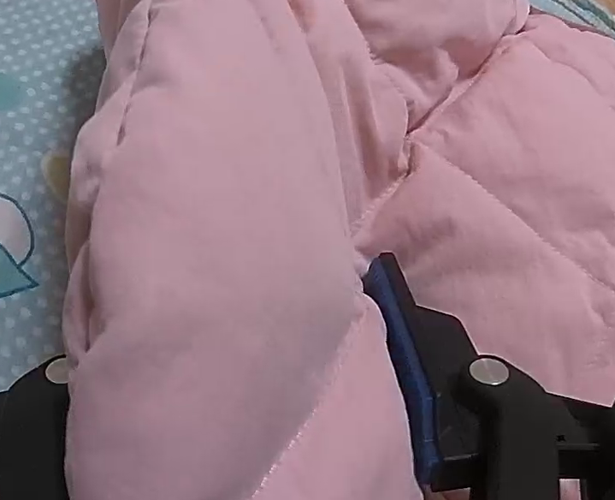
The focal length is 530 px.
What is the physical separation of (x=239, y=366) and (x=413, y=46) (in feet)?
0.334

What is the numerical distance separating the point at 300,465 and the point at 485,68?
126mm

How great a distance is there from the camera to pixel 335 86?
0.119 m

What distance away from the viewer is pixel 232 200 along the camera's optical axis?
0.249 feet

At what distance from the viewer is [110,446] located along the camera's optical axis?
0.199 feet

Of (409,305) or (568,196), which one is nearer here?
(409,305)

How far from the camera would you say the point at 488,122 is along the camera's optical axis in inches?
5.27

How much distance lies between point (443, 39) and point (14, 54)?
0.158m

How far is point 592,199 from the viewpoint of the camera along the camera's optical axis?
0.131m

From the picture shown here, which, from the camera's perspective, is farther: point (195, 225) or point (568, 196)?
point (568, 196)

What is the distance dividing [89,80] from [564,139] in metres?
0.170

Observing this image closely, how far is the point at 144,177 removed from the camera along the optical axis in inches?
2.77

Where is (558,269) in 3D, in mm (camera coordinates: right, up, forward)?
(61, -7, 119)

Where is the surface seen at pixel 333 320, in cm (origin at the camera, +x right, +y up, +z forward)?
(0.4, -1.1, 8.3)

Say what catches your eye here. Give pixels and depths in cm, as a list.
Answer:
- pink quilted jacket (446, 80): 13.8 cm

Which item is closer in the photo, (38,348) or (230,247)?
(230,247)

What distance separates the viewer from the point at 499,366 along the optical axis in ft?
0.268

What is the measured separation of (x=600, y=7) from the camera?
0.479m
